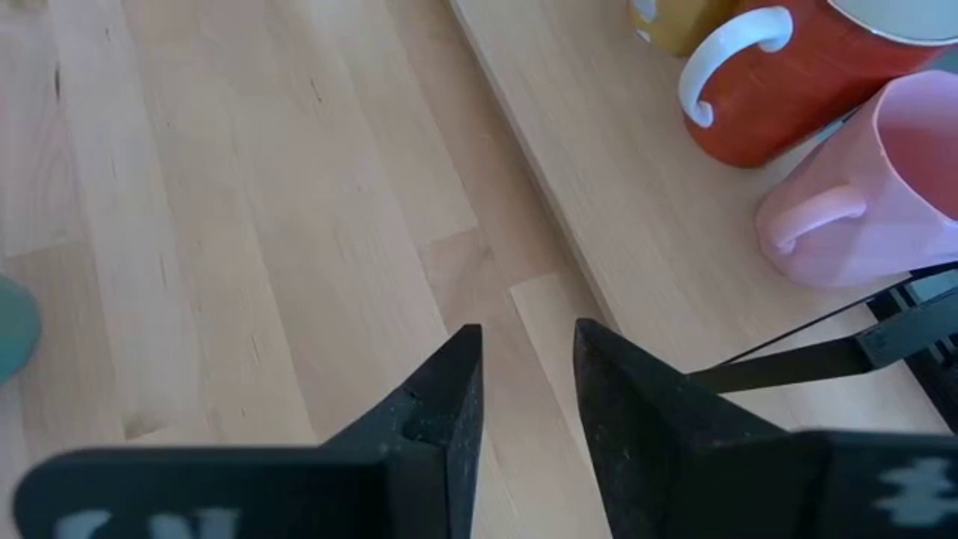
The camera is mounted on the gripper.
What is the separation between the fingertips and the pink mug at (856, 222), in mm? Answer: 211 mm.
